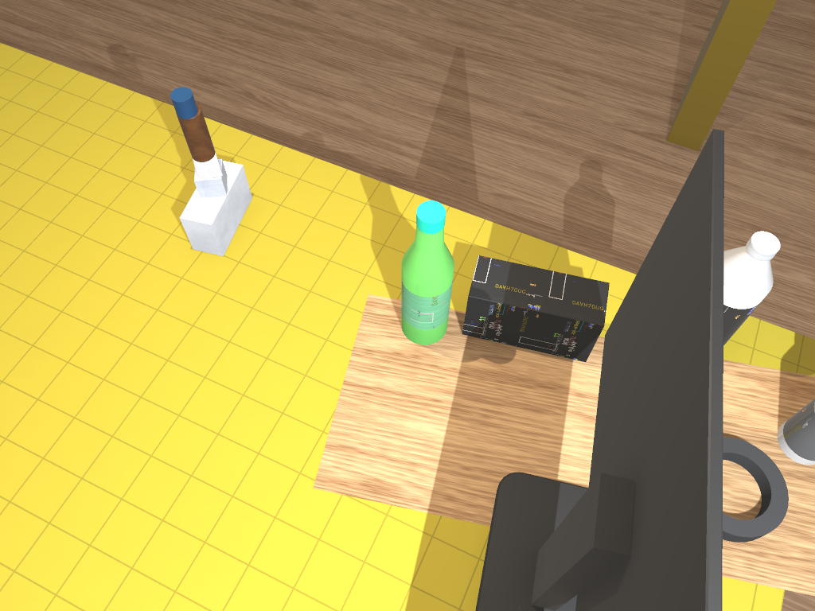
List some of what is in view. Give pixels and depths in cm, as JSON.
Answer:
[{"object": "block", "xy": [217, 213], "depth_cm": 90.2}, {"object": "cap", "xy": [184, 103], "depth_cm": 77.8}]

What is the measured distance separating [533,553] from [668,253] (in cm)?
36.6

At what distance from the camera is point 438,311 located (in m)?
0.82

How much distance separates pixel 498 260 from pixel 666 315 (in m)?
0.33

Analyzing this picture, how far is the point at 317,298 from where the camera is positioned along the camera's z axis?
0.92 metres

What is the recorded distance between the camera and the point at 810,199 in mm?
1972

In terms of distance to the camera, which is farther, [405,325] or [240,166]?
[240,166]

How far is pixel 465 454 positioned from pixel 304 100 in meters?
1.63

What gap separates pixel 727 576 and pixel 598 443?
0.23m

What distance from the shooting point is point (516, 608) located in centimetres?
71.2

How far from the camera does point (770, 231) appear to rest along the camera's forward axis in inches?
75.17

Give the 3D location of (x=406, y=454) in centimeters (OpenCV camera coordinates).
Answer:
(-0.1, 17.5, 80.7)

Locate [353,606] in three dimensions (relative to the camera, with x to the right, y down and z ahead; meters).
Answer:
(-0.056, 0.315, 0.721)

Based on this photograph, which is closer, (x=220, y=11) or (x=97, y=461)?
(x=97, y=461)

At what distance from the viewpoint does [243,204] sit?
3.219 feet

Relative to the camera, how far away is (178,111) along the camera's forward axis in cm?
79.0

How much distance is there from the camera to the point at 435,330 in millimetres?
856

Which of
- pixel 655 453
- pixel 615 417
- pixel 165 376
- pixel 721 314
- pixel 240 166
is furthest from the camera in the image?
pixel 240 166
